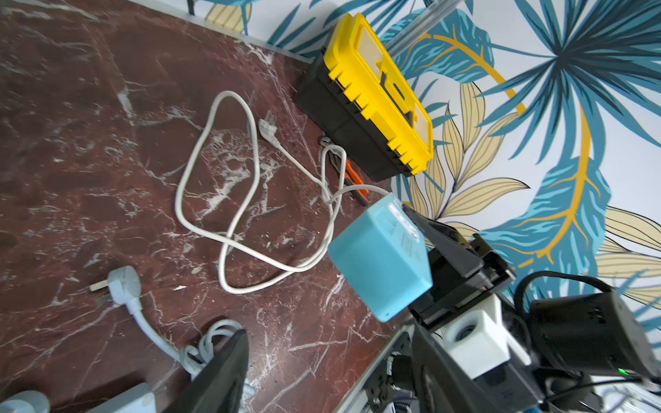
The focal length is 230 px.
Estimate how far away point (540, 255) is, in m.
0.580
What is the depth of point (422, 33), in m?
0.673
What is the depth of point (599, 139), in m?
0.485
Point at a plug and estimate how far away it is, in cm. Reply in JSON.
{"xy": [122, 277], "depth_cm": 24.7}
